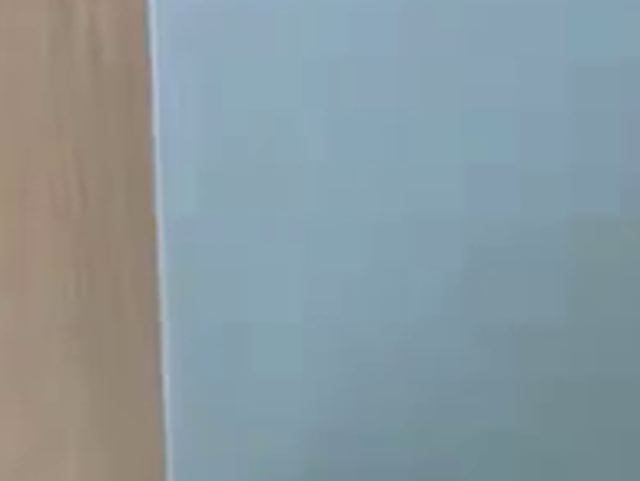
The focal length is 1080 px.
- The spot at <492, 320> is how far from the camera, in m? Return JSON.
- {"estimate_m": 0.077}
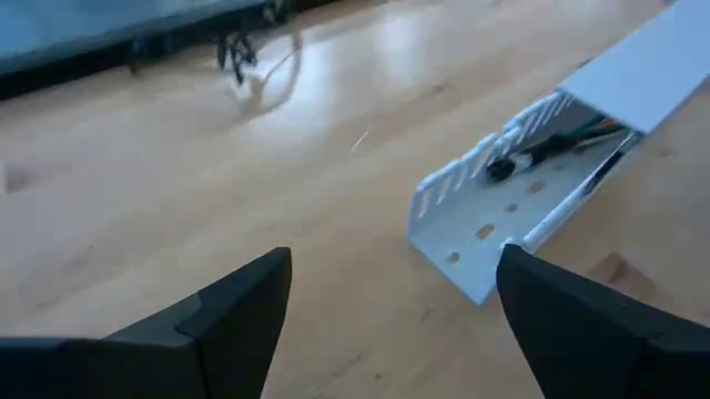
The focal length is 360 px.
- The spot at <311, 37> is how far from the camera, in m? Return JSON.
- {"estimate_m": 0.307}
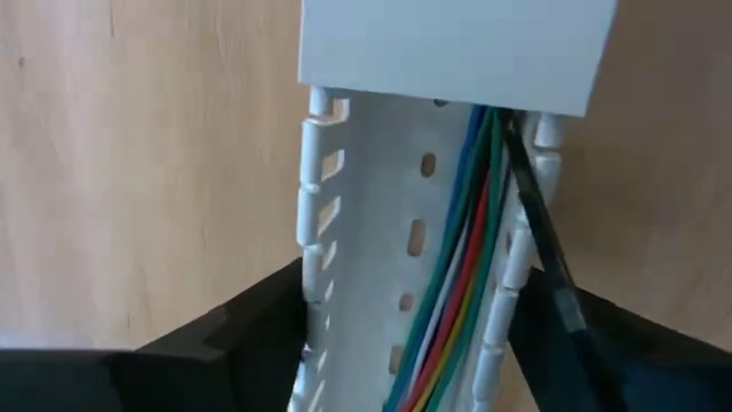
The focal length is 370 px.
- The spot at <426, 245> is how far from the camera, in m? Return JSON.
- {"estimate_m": 0.112}
